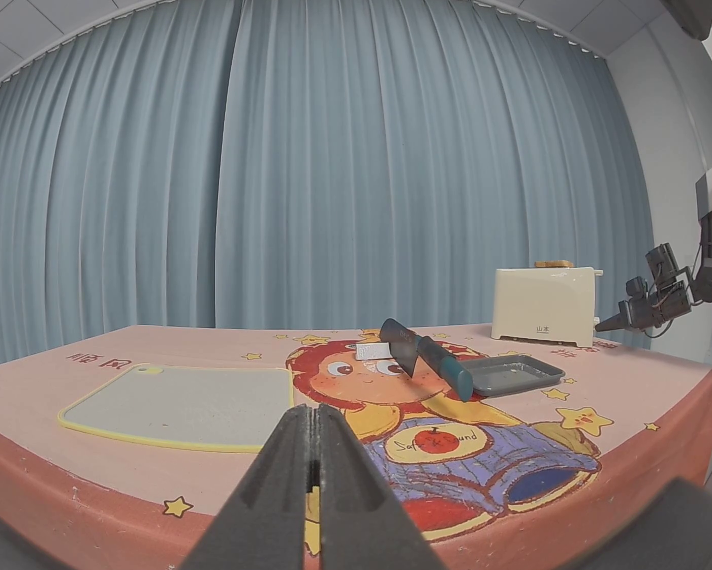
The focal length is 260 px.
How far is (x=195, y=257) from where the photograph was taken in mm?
1024

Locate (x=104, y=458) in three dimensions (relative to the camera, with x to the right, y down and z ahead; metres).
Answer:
(-0.190, 0.144, 0.126)

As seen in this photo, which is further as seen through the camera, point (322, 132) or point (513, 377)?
point (322, 132)

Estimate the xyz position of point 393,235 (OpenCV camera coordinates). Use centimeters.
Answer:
(17.1, -21.9, 117.8)

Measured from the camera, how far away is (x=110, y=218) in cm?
96.6

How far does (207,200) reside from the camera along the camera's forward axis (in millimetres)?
1037

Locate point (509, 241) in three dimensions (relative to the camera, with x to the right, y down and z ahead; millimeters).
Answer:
(818, -221, 1317)

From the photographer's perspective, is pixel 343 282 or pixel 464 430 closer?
pixel 464 430

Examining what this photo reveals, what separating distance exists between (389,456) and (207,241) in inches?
45.19

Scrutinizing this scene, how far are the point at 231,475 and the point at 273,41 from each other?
1.745 m

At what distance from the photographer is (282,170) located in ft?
3.667

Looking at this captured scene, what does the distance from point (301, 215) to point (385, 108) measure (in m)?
0.692

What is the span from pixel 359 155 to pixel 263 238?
0.592 meters

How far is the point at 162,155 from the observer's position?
999 millimetres

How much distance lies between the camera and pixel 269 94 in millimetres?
1059

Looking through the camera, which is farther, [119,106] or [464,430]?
[119,106]

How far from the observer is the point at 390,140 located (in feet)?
3.841

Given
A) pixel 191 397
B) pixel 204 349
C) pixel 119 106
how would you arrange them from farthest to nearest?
pixel 119 106, pixel 204 349, pixel 191 397

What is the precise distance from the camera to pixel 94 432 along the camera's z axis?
0.148 metres

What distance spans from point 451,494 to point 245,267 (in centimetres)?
111.3

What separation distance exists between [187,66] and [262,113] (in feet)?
1.922

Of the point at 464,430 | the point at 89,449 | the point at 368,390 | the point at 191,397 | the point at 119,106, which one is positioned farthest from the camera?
the point at 119,106

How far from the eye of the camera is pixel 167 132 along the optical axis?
0.992m
